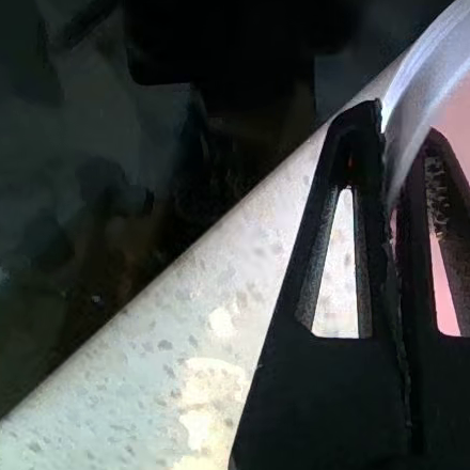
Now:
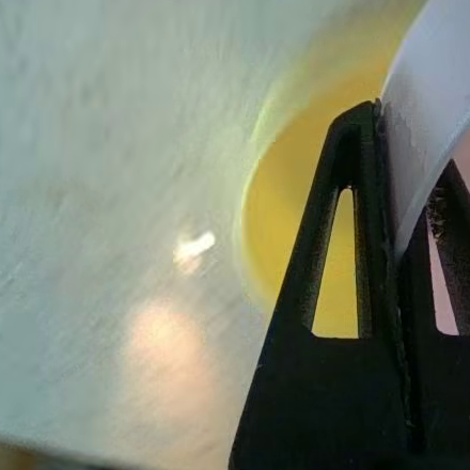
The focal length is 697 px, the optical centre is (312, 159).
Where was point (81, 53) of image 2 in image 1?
[246, 392]
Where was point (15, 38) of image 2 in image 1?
[182, 374]
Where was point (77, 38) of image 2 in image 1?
[246, 379]
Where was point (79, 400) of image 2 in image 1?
out of view
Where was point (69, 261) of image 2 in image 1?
out of view
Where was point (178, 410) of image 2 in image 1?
out of view
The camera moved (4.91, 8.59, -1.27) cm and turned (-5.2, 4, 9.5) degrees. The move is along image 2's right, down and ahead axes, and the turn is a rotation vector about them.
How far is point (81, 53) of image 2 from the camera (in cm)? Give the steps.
In image 1: (246, 392)
Lens distortion: small
Without the rotation = (246, 392) rotated by (5.2, -4, -9.5) degrees = (233, 337)
Shift in y = 337 - 53 = 284 px
Pixels from centre = 337 - 159 = 178 px
Depth = (focal length * move down - pixels from centre * move ahead) / shift = (697 * 8.59 - 178 * (-1.27)) / 284 = (5987.23 - (-226.06)) / 284 = 6213.29 / 284 = 21.9 cm
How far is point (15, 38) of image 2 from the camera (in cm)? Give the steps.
In image 1: (182, 374)
Lens distortion: small
Without the rotation = (182, 374) rotated by (5.2, -4, -9.5) degrees = (167, 331)
Shift in y = 331 - 38 = 293 px
Pixels from centre = 331 - 159 = 172 px
Depth = (focal length * move down - pixels from centre * move ahead) / shift = (697 * 8.59 - 172 * (-1.27)) / 293 = (5987.23 - (-218.44)) / 293 = 6205.67 / 293 = 21.2 cm
